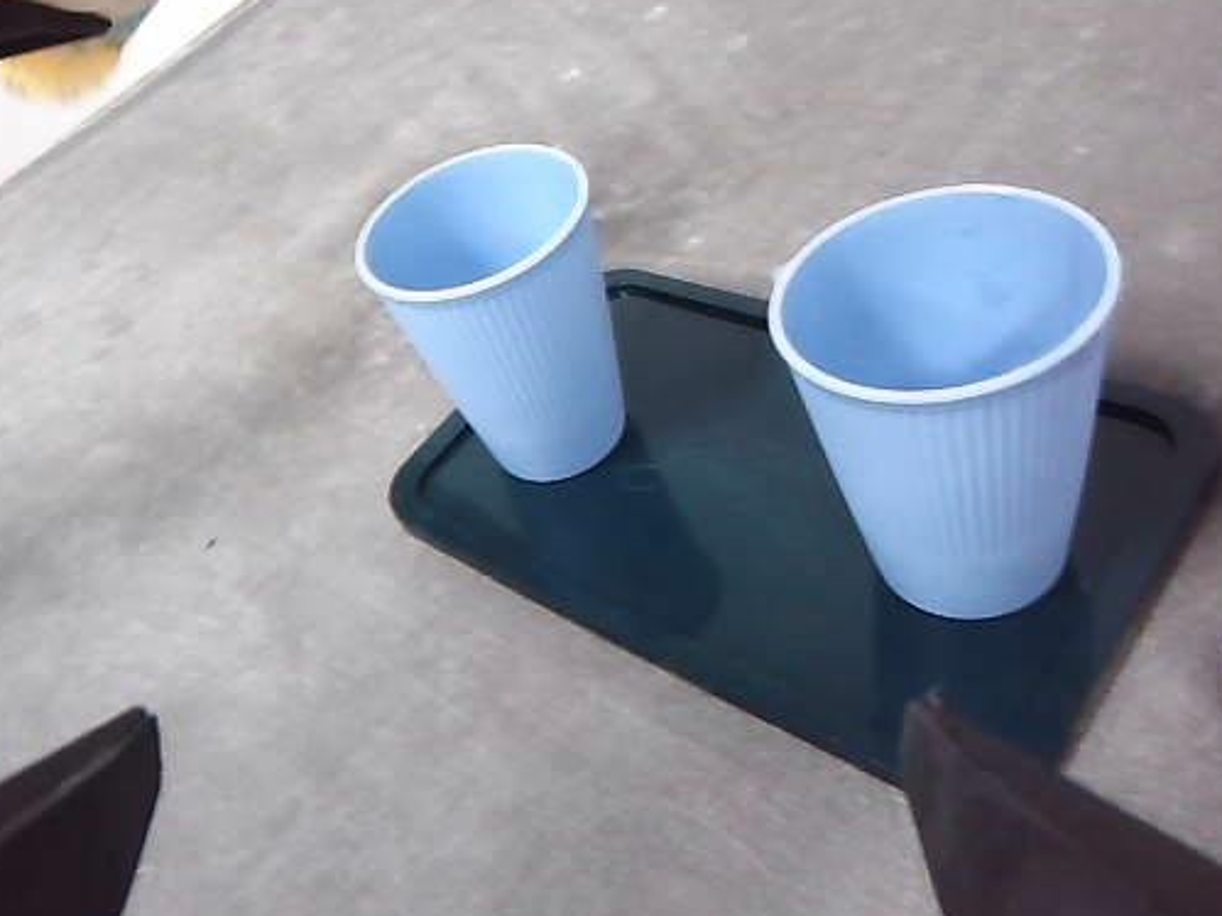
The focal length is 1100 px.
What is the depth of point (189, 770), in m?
0.401
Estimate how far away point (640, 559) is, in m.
0.394
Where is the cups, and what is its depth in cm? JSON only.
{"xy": [495, 307], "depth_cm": 35.7}
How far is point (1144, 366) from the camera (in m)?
0.382
